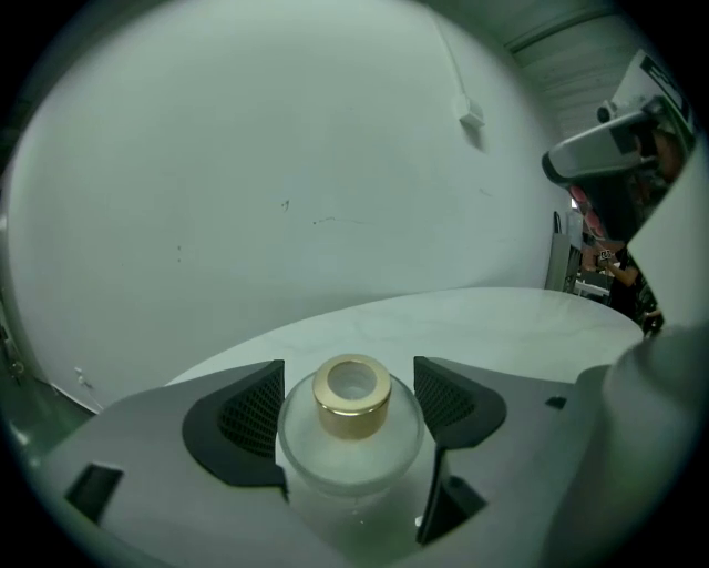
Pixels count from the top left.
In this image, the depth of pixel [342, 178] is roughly 0.30 m.
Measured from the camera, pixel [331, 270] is 0.34 m away.
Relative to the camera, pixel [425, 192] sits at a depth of 0.36 m.
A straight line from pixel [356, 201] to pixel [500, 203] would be 0.54 m long.
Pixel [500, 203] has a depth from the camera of 0.45 m.
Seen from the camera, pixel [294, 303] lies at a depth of 0.34 m.
